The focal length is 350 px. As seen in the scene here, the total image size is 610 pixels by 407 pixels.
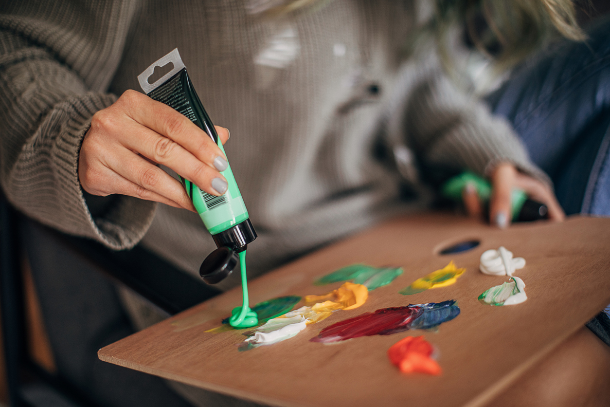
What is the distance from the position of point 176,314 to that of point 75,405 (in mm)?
361

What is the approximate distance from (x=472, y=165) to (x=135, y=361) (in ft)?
2.17

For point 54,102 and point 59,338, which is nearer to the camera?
point 54,102

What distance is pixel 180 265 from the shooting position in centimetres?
61

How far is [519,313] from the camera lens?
0.28m

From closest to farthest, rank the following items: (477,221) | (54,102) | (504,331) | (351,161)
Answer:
(504,331), (54,102), (477,221), (351,161)

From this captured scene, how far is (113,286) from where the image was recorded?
0.69m

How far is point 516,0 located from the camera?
574 mm

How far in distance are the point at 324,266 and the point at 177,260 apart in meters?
0.27

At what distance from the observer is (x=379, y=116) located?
771 millimetres

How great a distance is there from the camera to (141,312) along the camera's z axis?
618 mm

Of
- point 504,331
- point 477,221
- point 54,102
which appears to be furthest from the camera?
point 477,221

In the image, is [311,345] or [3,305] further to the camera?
[3,305]

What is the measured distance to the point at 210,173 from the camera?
0.97 ft

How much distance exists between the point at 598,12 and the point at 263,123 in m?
0.65

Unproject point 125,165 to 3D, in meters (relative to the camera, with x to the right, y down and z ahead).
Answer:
(-0.16, -0.03, 0.31)

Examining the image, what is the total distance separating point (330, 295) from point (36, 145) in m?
0.36

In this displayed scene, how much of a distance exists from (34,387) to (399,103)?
916 millimetres

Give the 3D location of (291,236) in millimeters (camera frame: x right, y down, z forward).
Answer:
(-26, 64, 686)

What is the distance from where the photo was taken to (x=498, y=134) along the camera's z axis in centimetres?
67

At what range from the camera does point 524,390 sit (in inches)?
11.4

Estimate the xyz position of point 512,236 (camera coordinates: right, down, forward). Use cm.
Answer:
(29, 5, 49)
